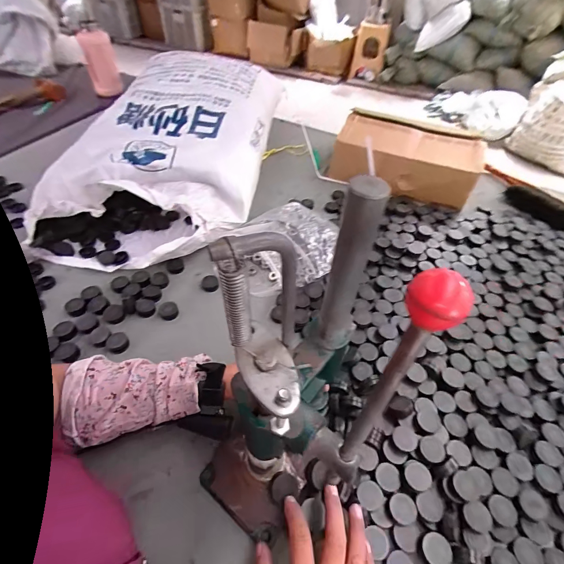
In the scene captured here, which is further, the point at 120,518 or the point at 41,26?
the point at 41,26

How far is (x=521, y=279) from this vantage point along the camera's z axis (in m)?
0.641

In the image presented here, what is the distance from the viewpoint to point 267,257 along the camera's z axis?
67.3cm

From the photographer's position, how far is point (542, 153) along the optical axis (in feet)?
7.217

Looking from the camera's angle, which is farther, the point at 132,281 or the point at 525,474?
the point at 132,281

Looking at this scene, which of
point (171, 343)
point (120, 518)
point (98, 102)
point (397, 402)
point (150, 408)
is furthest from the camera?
point (98, 102)

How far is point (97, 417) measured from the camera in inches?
15.23

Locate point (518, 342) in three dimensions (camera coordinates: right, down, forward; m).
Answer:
(0.412, 0.105, 0.559)

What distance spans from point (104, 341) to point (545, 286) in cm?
83.2

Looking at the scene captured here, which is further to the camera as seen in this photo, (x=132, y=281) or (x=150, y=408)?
(x=132, y=281)

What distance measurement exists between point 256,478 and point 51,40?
1729 mm

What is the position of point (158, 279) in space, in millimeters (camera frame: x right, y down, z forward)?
(-244, -5, 633)

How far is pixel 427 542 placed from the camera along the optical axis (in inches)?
14.80

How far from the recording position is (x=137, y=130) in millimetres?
769

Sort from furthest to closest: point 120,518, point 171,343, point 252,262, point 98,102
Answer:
point 98,102 > point 252,262 > point 171,343 > point 120,518

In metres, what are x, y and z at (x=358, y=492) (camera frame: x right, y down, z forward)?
(0.097, 0.266, 0.405)

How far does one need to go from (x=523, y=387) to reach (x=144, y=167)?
2.762ft

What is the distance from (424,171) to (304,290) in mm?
466

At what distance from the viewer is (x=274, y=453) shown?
33.7cm

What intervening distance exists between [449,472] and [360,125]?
0.806 metres

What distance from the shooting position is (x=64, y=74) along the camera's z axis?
1175mm

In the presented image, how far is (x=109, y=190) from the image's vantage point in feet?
2.325

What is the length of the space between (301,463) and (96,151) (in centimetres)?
78.3
